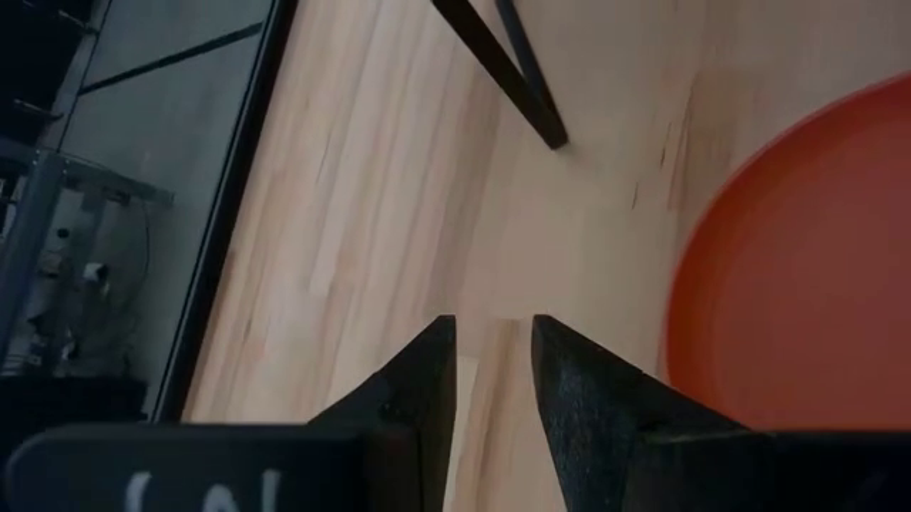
the black shelf leg at (501, 71) horizontal offset from tool tip (mm; use signs: + is left) = -8
forward reach from the gripper tips to the black shelf leg at (501, 71) (mm) = 122
Wrist image vertical direction from the tool axis for the black shelf leg at (501, 71) = up
